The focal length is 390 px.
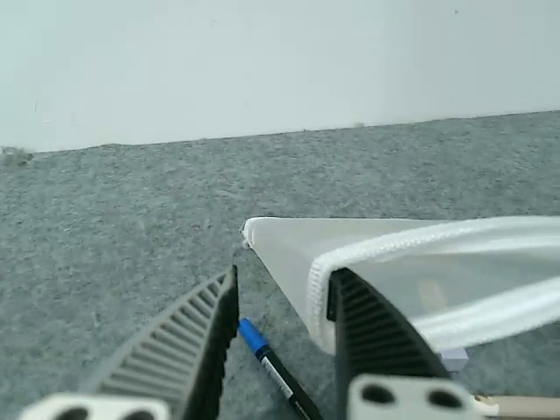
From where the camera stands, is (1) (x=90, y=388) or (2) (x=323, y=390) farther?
(2) (x=323, y=390)

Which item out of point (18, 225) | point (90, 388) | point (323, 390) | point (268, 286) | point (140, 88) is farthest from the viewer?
point (140, 88)

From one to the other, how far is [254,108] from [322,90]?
9.3cm

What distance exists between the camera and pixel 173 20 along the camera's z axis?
17.59 inches

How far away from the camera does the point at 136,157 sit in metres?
0.49

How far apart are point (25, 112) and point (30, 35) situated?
0.317ft

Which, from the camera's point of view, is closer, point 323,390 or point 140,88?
point 323,390

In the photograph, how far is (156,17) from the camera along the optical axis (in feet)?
1.45

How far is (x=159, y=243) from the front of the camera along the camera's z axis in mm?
379

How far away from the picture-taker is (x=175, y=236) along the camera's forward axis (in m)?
0.39

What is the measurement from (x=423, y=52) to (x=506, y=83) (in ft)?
0.45

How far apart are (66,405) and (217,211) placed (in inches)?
13.73

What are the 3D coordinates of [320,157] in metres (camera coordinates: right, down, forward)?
(0.051, -0.069, 0.490)

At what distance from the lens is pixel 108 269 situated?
356 millimetres

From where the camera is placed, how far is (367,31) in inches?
18.89

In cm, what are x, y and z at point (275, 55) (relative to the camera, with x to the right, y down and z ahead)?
(-0.6, -19.3, 48.6)

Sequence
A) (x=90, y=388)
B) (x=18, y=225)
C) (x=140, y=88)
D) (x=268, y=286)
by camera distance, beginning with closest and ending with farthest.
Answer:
1. (x=90, y=388)
2. (x=268, y=286)
3. (x=18, y=225)
4. (x=140, y=88)

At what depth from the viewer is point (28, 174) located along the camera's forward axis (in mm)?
457

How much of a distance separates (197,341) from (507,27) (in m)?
0.58

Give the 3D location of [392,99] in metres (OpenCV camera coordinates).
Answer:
(0.154, -0.156, 0.543)

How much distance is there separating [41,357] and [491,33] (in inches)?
23.33

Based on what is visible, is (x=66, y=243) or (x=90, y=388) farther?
(x=66, y=243)

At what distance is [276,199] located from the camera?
43.2cm
